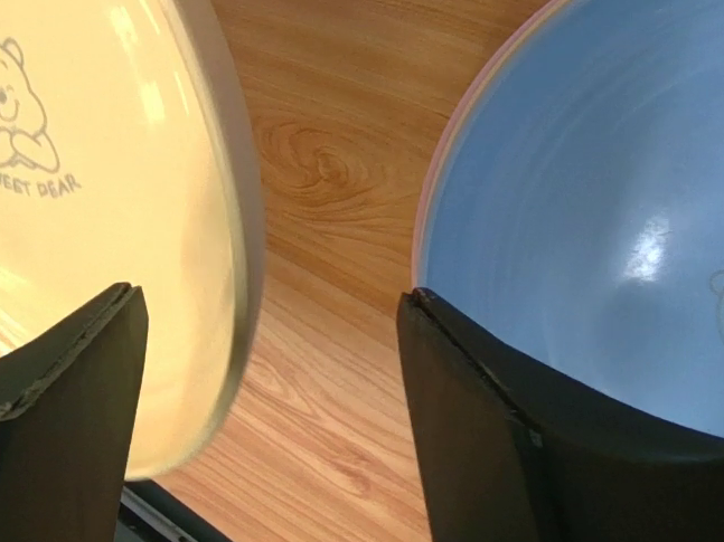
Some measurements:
**Should a person facing the camera turn right to look at the light blue plate located at x=708, y=210?**
No

**The cream-tan plate located at x=22, y=165 lands on which side, left or right, if the image is flipped top-to-bottom?**
Left

**Sharing only one half of the picture, left or right, which half would mostly leave out the cream-tan plate located at x=22, y=165?**
Right

